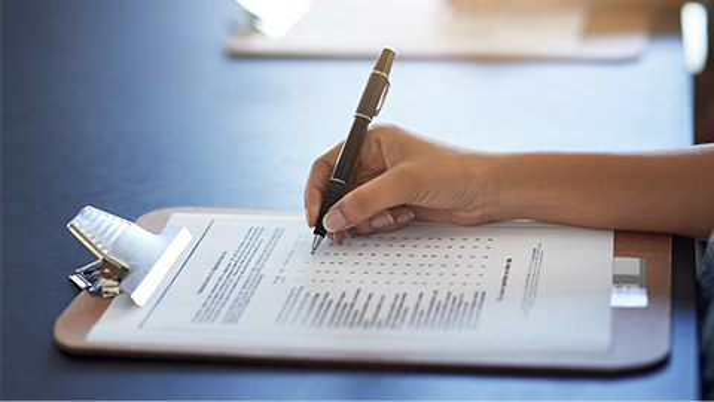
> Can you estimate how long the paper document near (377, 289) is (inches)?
10.5 in.
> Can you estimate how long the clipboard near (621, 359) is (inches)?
12.2 in.
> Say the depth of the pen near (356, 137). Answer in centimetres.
Maybe 83.7 cm.
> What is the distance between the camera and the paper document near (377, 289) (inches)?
Roughly 29.4 in from the viewpoint.
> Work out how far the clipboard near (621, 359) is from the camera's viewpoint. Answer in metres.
Maybe 0.678 m.
